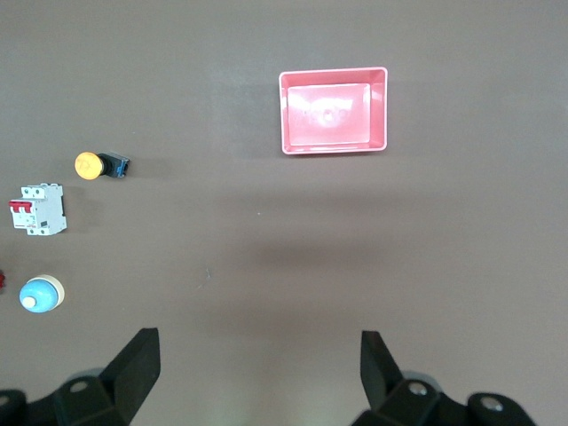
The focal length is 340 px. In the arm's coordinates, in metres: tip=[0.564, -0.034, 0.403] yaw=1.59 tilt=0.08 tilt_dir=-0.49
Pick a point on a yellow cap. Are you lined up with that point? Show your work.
Yellow cap: pixel (90, 166)
Going straight down, the gripper lands at: (286, 205)
Offset right in the picture ≈ -0.273 m
Offset up in the picture ≈ 0.069 m
Picture right, in the arm's axes = (cos(yaw), sin(yaw)) = (cos(1.59), sin(1.59)) = (-0.019, 1.000)
Picture up, in the arm's axes = (-sin(yaw), cos(yaw)) = (-1.000, -0.019)
Move = offset right × picture right + offset up × picture up = -0.273 × (-0.019, 1.000) + 0.069 × (-1.000, -0.019) = (-0.064, -0.274) m
Target = tip + move = (0.564, -0.034) + (-0.064, -0.274) = (0.500, -0.308) m
Distance to move = √((-0.064)² + (-0.274)²) = 0.281 m
Lined up (within 0.02 m)? 0.281 ≥ 0.02, so no
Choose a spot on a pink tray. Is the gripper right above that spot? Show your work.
Pink tray: pixel (334, 108)
Going straight down, the gripper lands at: (286, 205)
Offset right in the picture ≈ 0.074 m
Offset up in the picture ≈ 0.151 m
Picture right, in the arm's axes = (cos(yaw), sin(yaw)) = (cos(1.59), sin(1.59)) = (-0.019, 1.000)
Picture up, in the arm's axes = (-sin(yaw), cos(yaw)) = (-1.000, -0.019)
Move = offset right × picture right + offset up × picture up = 0.074 × (-0.019, 1.000) + 0.151 × (-1.000, -0.019) = (-0.152, 0.071) m
Target = tip + move = (0.564, -0.034) + (-0.152, 0.071) = (0.412, 0.037) m
Distance to move = √((-0.152)² + 0.071²) = 0.168 m
Lined up (within 0.02 m)? 0.168 ≥ 0.02, so no
